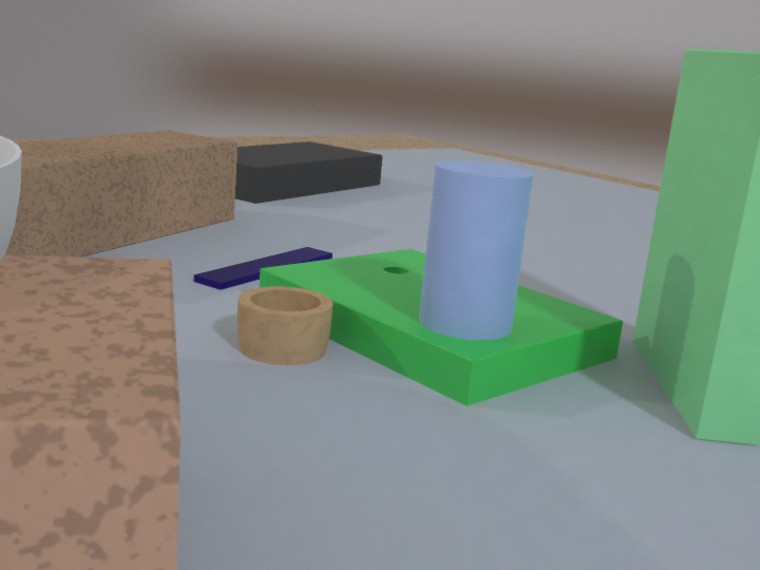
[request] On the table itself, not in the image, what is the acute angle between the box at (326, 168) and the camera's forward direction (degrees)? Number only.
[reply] 33
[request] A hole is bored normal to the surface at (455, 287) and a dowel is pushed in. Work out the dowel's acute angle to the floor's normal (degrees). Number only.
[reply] 90
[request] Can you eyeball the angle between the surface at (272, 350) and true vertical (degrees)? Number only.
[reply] 6
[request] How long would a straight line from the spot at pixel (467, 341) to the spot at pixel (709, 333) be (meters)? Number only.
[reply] 0.075
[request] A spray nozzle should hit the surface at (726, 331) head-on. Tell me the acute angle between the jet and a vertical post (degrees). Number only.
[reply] 90
